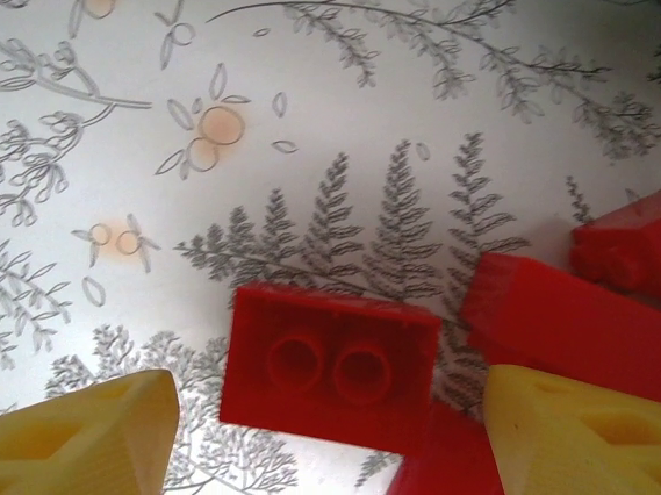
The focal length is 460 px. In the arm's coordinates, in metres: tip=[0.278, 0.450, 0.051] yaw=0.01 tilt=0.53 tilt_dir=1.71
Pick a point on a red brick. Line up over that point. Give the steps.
Red brick: pixel (328, 365)
Going straight down, the gripper lands at: (334, 374)
Error right in the picture ≈ -0.001 m
Error up in the picture ≈ 0.002 m
Picture right, in the arm's axes = (cos(yaw), sin(yaw)) = (cos(0.01), sin(0.01)) = (1.000, 0.010)
Picture up, in the arm's axes = (-sin(yaw), cos(yaw)) = (-0.010, 1.000)
Move = error right × picture right + error up × picture up = -0.001 × (1.000, 0.010) + 0.002 × (-0.010, 1.000) = (-0.001, 0.002) m
Target = tip + move = (0.278, 0.450) + (-0.001, 0.002) = (0.277, 0.452) m
Distance to move = √((-0.001)² + 0.002²) = 0.002 m
Lined up to begin with (within 0.02 m)? 0.002 < 0.02, so yes
